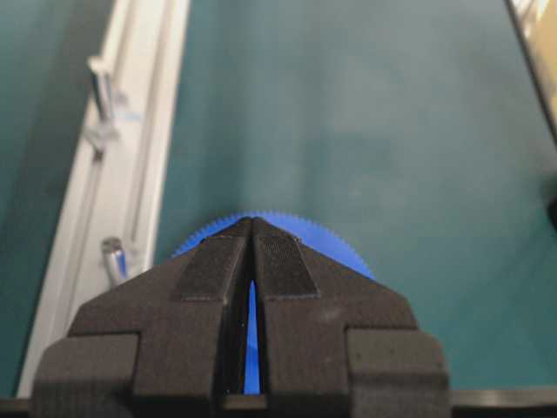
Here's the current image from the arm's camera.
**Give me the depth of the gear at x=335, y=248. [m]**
Roughly 0.400 meters

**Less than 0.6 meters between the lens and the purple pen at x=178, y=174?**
No purple pen in view, so I can't say.

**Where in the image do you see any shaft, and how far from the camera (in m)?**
x=103, y=87, 0.368 meters

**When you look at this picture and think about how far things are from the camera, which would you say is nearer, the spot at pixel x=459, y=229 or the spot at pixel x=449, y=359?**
The spot at pixel x=449, y=359

